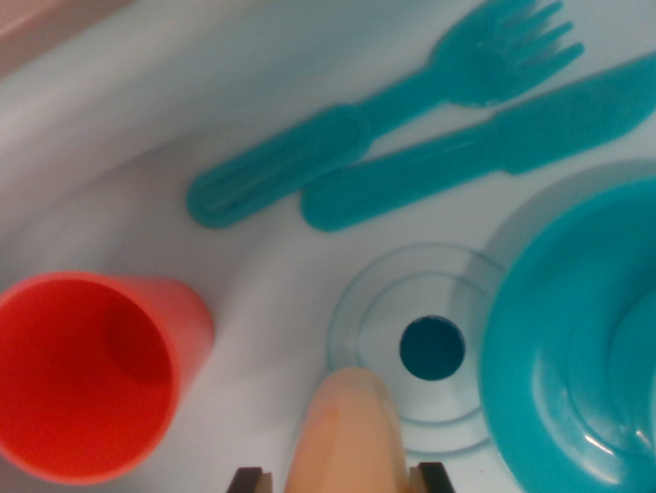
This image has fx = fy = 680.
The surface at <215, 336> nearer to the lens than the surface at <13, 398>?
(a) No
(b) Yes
(a) No
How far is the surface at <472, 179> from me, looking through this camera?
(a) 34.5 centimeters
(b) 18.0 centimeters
(b) 18.0 centimeters
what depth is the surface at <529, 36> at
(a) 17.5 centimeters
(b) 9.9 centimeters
(a) 17.5 centimeters
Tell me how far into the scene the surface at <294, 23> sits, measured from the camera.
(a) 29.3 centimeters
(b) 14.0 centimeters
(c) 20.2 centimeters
(b) 14.0 centimeters
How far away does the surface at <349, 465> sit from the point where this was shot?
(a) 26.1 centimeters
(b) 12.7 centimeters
(b) 12.7 centimeters
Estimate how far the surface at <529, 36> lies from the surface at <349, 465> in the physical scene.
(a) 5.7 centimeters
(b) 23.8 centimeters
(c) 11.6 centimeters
(c) 11.6 centimeters
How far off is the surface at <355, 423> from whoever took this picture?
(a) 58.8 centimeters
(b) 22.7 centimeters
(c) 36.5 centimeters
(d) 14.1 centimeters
(d) 14.1 centimeters
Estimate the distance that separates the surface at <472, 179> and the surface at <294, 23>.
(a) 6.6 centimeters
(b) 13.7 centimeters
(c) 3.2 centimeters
(a) 6.6 centimeters
